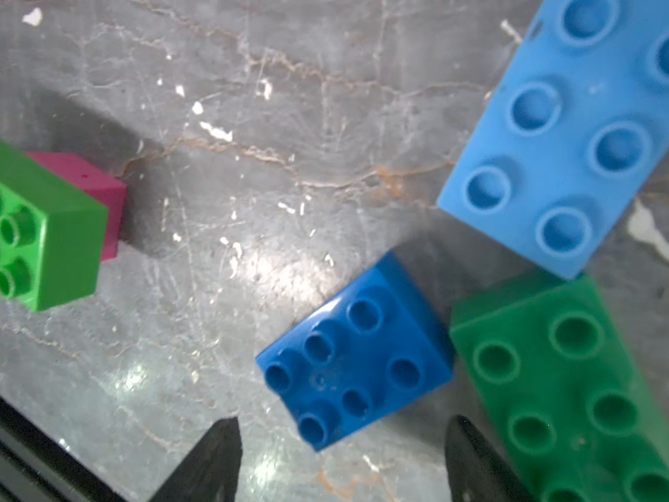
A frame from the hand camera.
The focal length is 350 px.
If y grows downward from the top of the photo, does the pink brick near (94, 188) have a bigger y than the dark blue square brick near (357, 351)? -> no
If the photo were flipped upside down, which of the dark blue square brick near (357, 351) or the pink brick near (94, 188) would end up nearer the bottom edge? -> the pink brick
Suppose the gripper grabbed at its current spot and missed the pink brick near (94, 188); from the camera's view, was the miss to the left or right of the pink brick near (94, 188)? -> right
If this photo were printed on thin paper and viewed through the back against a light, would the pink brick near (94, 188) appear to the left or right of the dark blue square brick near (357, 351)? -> right
